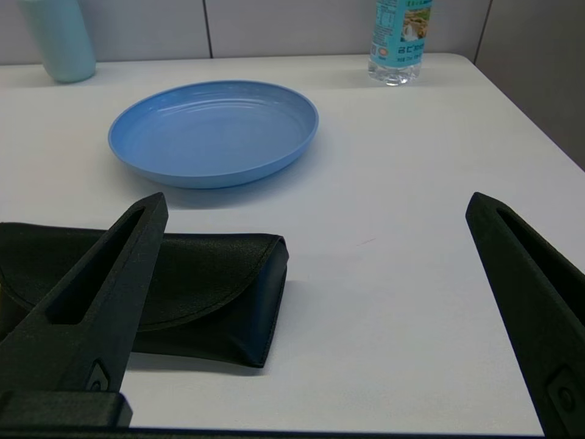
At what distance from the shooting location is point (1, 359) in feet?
0.224

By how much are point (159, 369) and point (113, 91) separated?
0.439m

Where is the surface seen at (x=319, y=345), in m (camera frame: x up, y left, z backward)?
(-0.067, -0.014, -0.209)

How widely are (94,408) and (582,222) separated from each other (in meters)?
0.332

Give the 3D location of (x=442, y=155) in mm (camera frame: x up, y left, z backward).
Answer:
(59, -138, -367)

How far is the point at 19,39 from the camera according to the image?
600mm

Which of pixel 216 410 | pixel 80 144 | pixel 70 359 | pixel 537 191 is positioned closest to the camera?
pixel 70 359

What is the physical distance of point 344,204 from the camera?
1.012ft

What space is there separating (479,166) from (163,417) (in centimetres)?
31.7

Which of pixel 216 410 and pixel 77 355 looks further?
pixel 216 410

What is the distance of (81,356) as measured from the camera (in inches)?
2.83

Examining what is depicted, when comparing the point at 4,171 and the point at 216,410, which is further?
the point at 4,171

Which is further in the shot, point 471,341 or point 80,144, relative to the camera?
point 80,144

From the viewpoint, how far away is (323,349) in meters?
0.208

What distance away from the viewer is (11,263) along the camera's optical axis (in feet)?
0.693

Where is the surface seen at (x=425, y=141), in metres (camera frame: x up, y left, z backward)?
(0.076, -0.129, -0.389)

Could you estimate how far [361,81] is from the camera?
0.527 m

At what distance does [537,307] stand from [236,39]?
61.3cm

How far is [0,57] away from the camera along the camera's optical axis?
2.025ft

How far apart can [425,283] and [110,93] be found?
0.469m

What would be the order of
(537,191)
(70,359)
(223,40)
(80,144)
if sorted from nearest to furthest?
(70,359)
(537,191)
(80,144)
(223,40)

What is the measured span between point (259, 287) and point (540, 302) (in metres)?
0.136

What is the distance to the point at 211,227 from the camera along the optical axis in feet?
0.946
